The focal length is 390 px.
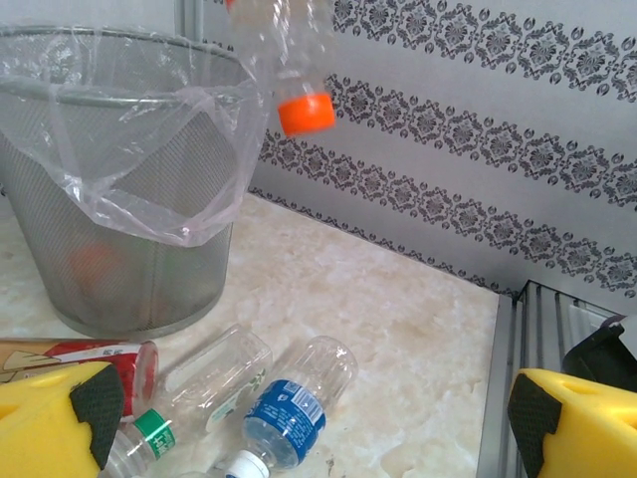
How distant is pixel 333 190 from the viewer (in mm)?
768

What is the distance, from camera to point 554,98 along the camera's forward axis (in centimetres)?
53.8

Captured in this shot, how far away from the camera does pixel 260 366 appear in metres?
0.39

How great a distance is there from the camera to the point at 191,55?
474 mm

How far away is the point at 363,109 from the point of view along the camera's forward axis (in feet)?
2.19

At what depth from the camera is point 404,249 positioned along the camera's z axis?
0.75 m

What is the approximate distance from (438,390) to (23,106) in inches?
18.59

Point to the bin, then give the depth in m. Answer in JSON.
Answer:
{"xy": [110, 250], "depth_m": 0.355}

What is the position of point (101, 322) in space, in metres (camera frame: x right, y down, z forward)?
(-0.226, 0.085, 0.416)

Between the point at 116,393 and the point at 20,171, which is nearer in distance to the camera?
the point at 116,393

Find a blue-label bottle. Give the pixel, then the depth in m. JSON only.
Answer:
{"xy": [290, 412], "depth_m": 0.333}

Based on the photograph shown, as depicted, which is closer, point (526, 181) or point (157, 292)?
point (157, 292)

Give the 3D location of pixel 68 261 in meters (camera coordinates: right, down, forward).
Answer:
(-0.231, 0.018, 0.368)

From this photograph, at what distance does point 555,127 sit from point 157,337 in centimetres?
60.1

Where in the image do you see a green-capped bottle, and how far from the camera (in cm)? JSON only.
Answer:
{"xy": [200, 382], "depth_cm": 37.0}

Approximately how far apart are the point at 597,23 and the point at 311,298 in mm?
505

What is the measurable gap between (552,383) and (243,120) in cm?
30.2

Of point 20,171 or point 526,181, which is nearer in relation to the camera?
point 20,171

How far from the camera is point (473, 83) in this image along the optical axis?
1.890ft

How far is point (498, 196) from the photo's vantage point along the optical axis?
0.63 meters
